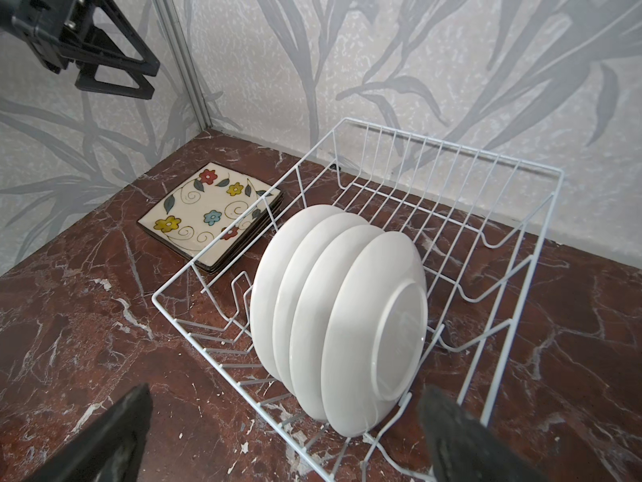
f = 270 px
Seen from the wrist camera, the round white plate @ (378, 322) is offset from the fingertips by 9 centimeters right.
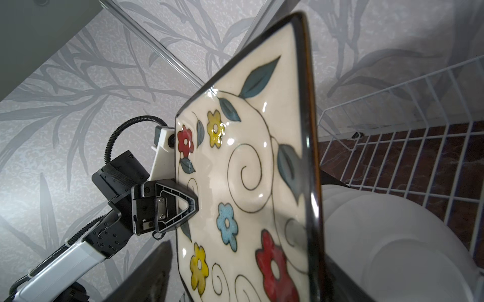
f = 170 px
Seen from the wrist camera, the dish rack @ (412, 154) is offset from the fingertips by 36 centimeters right.
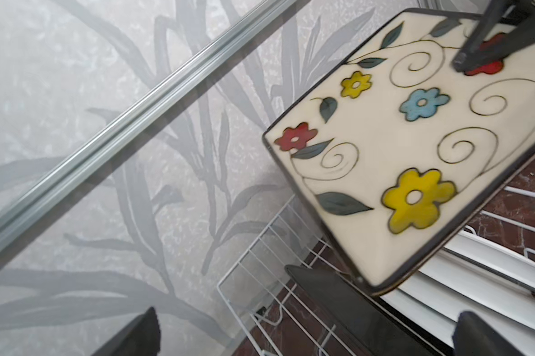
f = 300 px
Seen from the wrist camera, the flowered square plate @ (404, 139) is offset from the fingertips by 8 centimeters right.
